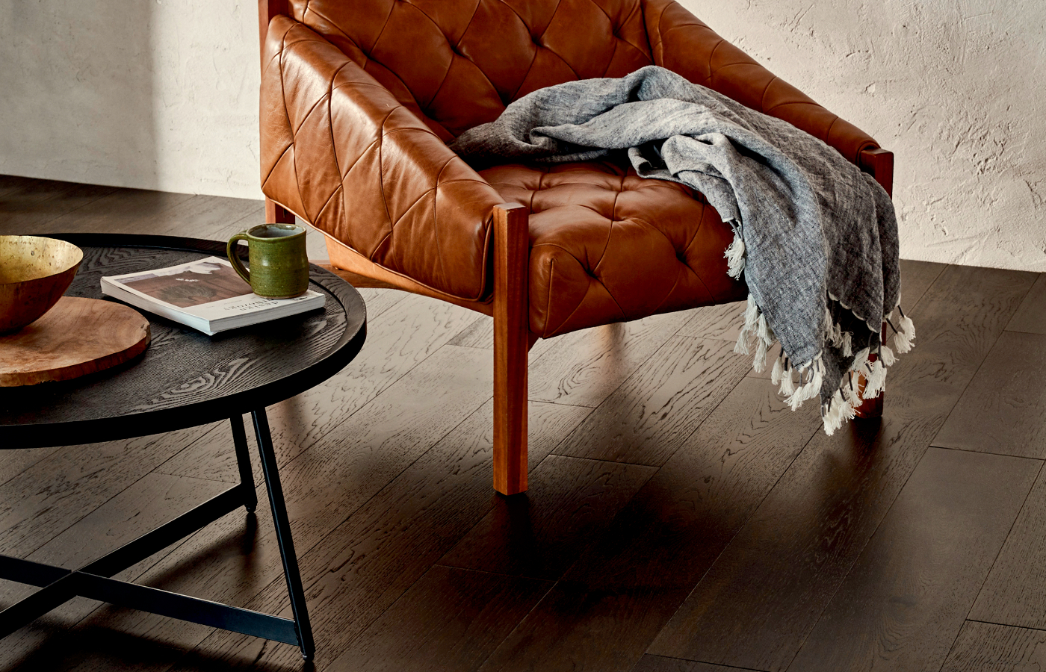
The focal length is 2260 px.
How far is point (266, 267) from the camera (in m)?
3.110
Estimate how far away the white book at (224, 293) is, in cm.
311.1
